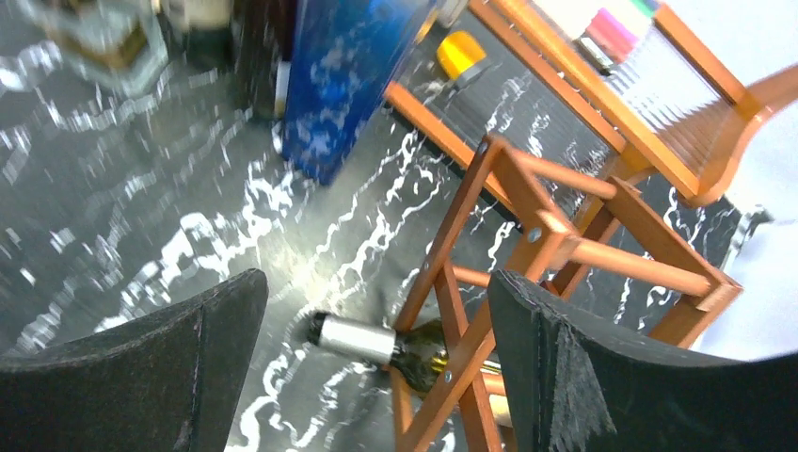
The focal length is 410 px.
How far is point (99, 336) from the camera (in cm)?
8.4
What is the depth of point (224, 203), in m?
0.37
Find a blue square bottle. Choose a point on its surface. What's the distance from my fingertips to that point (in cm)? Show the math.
Where the fingertips would meet: pixel (378, 278), depth ≈ 14.9 cm
Blue square bottle: pixel (356, 33), depth ≈ 20.9 cm
Ahead = object depth − fingertip depth = 20.9 − 14.9 = 6.0 cm
Right of the fingertips ≈ -1.5 cm
Down from the fingertips ≈ -11.9 cm
Distance = √(ahead² + right² + down²) = √(6.0² + (-1.5)² + (-11.9)²) = 13.4 cm
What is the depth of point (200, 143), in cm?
37.1
